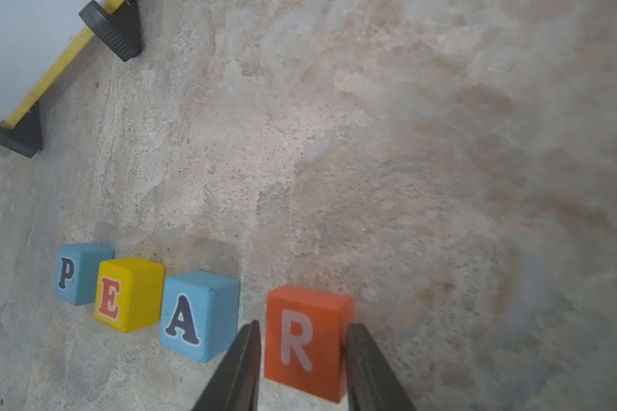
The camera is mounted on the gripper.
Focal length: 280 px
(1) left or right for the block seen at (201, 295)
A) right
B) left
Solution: B
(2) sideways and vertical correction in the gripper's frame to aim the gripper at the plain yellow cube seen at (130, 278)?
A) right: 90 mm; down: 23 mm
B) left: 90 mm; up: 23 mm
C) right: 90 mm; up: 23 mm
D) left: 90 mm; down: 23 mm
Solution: D
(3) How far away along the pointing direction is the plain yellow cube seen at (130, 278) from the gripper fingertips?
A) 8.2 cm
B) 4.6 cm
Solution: B
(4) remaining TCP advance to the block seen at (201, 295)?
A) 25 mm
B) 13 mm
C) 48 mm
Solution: A
